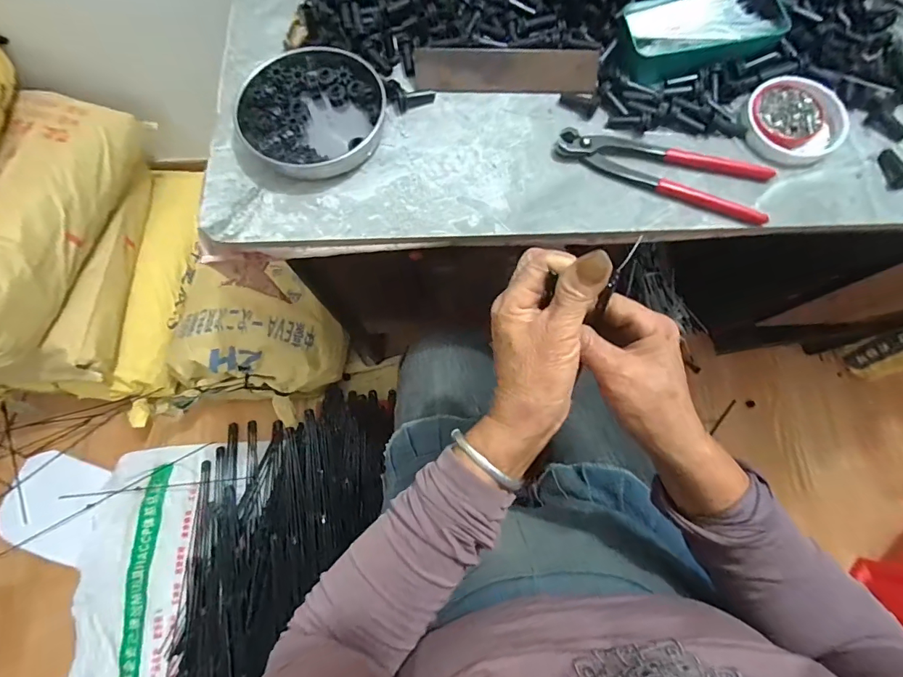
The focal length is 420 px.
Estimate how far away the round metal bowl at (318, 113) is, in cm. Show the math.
Edge pixels: (234, 113), (385, 113)
True size across the line of sight ≈ 14.8 cm
Size in the image = 385 - 234 = 151 px
Depth = focal length × true size / size in the image = 420 × 14.8 / 151 = 41.2 cm
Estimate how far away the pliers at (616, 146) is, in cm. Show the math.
Edge pixels: (559, 135), (773, 177)
True size across the line of sight ≈ 20.1 cm
Size in the image = √((773 - 559)² + (177 - 135)²) = 218 px
Depth = focal length × true size / size in the image = 420 × 20.1 / 218 = 38.7 cm
